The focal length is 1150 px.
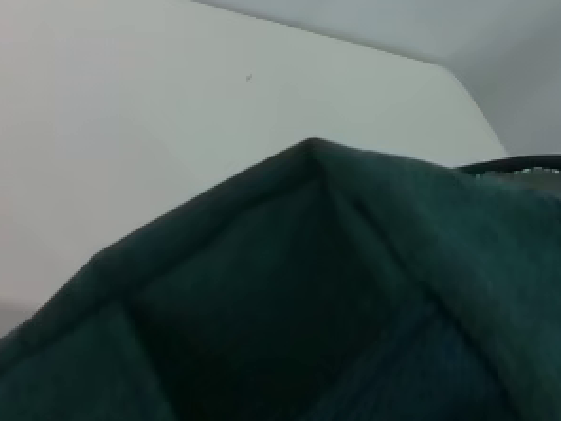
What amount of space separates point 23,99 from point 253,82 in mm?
182

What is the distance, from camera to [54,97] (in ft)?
1.50

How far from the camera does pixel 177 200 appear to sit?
483 mm

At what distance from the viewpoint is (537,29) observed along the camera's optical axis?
0.90 meters

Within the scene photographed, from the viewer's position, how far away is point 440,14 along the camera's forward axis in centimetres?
77.8

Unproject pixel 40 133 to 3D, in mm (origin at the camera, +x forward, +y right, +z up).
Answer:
(438, -89, 29)

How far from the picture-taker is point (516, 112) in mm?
1095

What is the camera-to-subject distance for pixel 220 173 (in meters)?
0.52

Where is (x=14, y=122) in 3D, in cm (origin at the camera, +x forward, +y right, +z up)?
(43.0, -9.7, 3.3)

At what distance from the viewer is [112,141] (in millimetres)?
472

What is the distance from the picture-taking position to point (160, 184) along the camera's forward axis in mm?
480

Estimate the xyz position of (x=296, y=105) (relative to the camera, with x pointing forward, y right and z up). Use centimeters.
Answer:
(62.9, 0.9, 5.8)

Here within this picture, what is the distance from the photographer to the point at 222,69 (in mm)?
584
